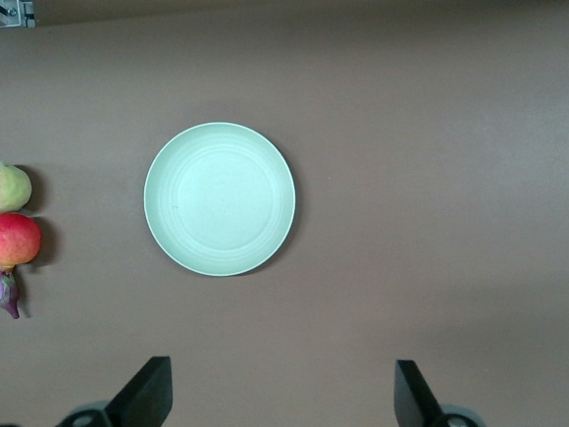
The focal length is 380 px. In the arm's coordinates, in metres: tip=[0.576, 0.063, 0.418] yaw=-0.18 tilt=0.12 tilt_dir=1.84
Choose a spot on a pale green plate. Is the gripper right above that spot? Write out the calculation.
Pale green plate: at (221, 194)
Spot straight below the gripper: (316, 264)
Error right in the image: about -0.142 m
Error up in the image: about 0.107 m
Image right, in the arm's axes = (cos(yaw), sin(yaw)) = (cos(-0.18), sin(-0.18)) = (0.984, -0.179)
Image up, in the arm's axes = (-sin(yaw), cos(yaw)) = (0.179, 0.984)
Move = error right * image right + error up * image up = -0.142 * (0.984, -0.179) + 0.107 * (0.179, 0.984) = (-0.121, 0.131) m
Target = tip + move = (0.576, 0.063) + (-0.121, 0.131) = (0.455, 0.194) m
Distance to move = sqrt((-0.121)^2 + 0.131^2) = 0.178 m
Lined up (within 0.02 m)? 0.178 >= 0.02, so no
